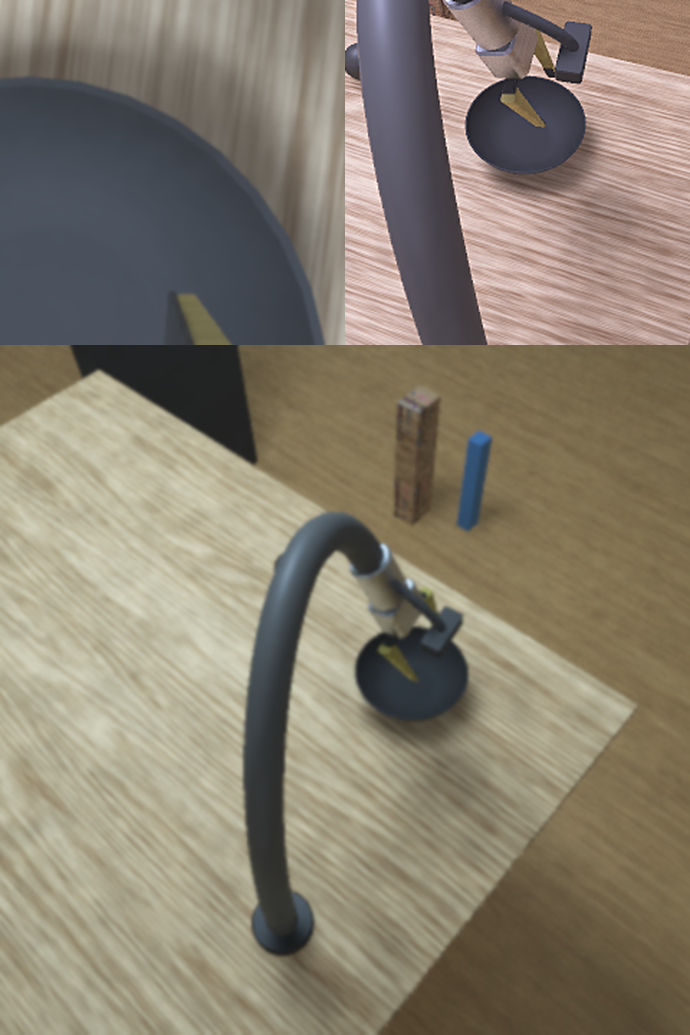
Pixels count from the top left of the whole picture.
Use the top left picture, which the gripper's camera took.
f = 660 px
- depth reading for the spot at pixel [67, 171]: 26 cm
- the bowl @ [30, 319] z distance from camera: 27 cm
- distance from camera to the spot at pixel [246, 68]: 26 cm
